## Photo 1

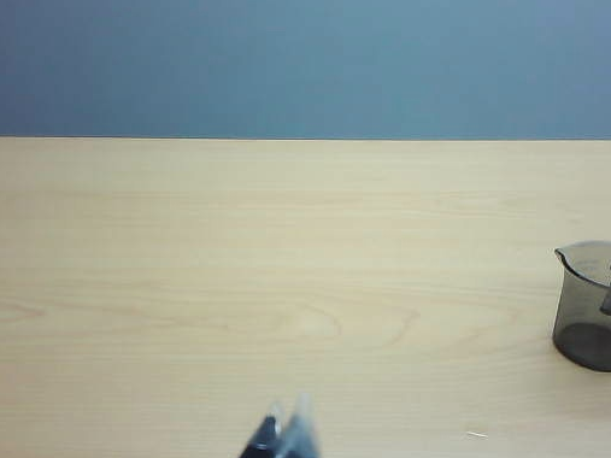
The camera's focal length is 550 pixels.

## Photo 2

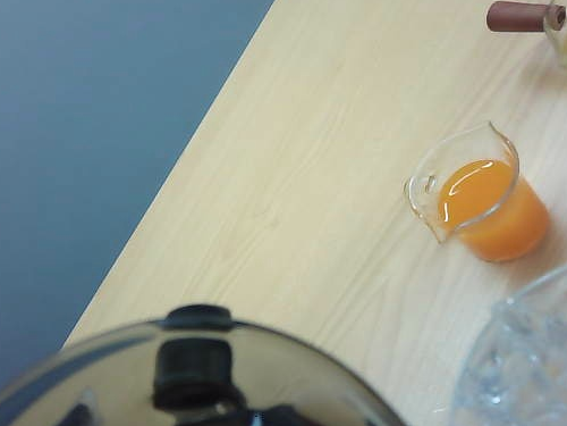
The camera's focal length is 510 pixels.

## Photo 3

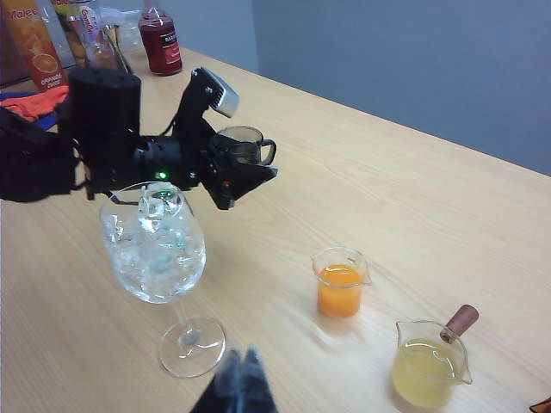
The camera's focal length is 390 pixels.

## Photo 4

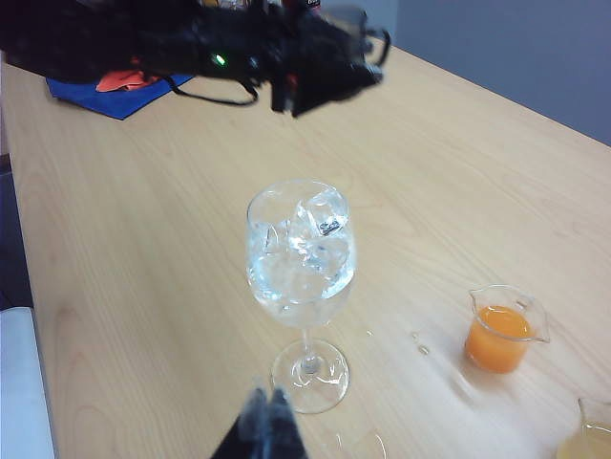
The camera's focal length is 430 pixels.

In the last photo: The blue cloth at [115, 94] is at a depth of 851 millimetres.
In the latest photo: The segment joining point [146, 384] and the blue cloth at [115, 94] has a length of 643 millimetres.
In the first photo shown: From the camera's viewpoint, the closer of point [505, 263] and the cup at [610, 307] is the cup at [610, 307].
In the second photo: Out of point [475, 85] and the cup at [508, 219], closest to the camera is the cup at [508, 219].
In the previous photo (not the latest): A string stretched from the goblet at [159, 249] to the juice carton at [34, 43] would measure 870 millimetres.
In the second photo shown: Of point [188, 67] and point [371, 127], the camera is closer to point [371, 127].
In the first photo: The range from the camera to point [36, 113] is 735 millimetres.
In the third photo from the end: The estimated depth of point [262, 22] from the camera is 653 millimetres.
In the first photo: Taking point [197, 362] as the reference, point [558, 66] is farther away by 304 millimetres.
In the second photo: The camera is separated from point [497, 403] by 278 millimetres.
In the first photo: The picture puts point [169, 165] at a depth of 651 millimetres.
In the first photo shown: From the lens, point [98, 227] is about 516 millimetres away.
